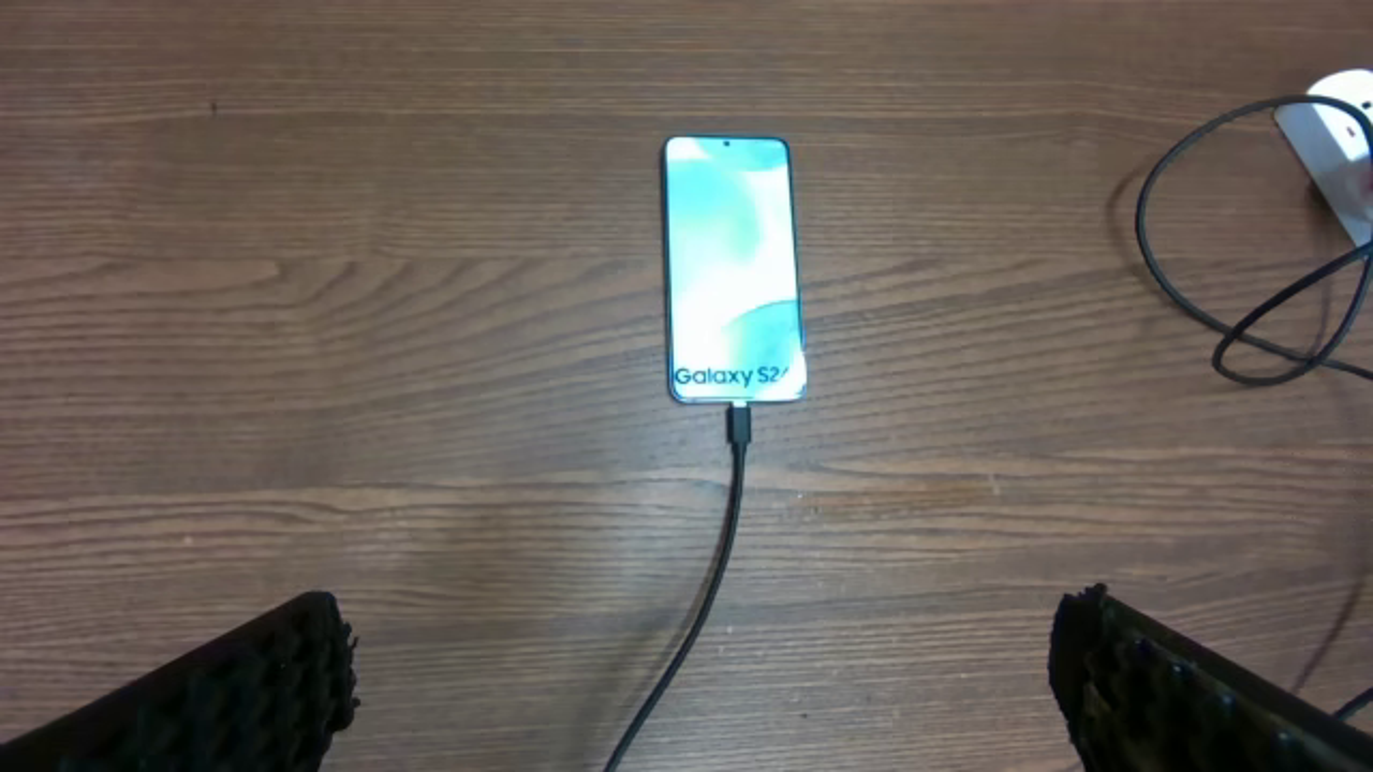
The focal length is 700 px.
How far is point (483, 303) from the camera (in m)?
0.38
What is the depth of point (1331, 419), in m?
0.43
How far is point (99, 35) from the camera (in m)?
0.39
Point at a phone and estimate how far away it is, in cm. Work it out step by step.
Pixel: (736, 335)
Edge pixels: (731, 138), (737, 400)
Size in the image = √((737 - 731)² + (400 - 138)²) = 262 px
Real size ≈ 15.6 cm
Depth = focal length × real size / size in the image = 700 × 15.6 / 262 = 41.7 cm
